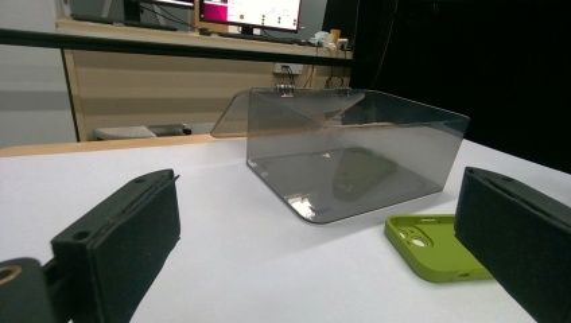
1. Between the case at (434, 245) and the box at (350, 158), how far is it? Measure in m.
Approx. 0.112 m.
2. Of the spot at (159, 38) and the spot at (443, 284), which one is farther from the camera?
The spot at (159, 38).
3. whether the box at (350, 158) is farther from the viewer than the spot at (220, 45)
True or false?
False.
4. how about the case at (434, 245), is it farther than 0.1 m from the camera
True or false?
True.
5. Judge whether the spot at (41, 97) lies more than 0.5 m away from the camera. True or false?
True.
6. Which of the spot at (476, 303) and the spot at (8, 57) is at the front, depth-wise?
The spot at (476, 303).
